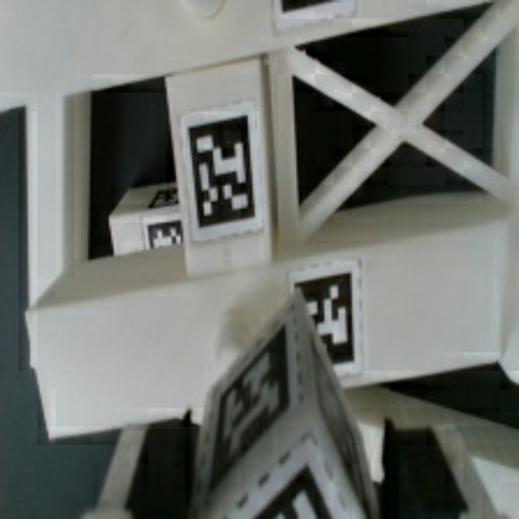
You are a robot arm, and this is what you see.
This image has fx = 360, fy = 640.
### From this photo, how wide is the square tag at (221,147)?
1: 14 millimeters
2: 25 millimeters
2

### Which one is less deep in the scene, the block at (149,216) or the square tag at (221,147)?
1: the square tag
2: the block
1

